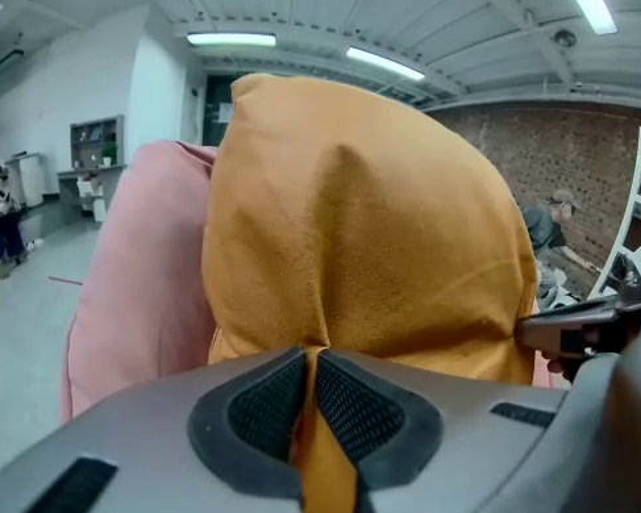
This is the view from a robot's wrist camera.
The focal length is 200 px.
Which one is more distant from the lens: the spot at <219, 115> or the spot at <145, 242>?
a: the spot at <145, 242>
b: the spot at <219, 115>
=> b
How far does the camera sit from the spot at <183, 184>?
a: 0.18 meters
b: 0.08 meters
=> a
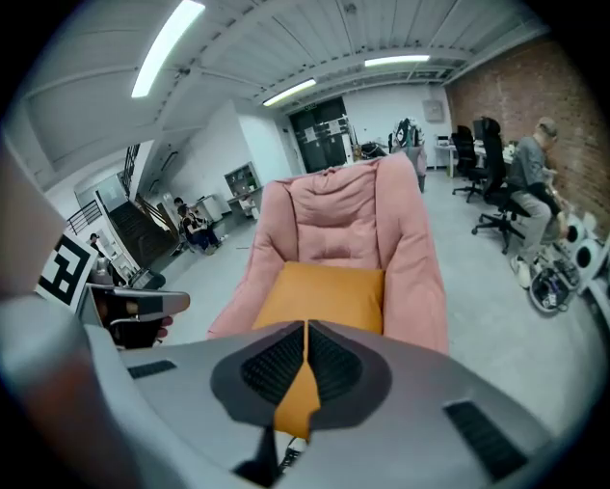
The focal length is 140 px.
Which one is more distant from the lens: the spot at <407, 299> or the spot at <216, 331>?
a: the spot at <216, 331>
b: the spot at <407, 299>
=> a
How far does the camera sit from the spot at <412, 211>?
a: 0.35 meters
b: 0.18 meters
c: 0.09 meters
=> a
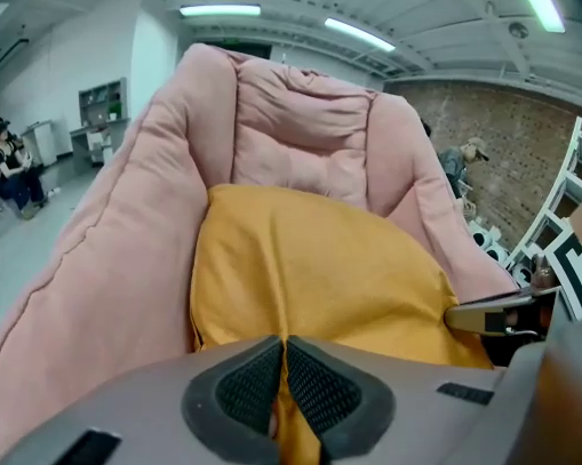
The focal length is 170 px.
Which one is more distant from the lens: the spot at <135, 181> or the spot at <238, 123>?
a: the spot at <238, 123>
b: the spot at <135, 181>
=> a
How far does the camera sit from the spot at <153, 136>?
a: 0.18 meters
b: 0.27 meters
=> a
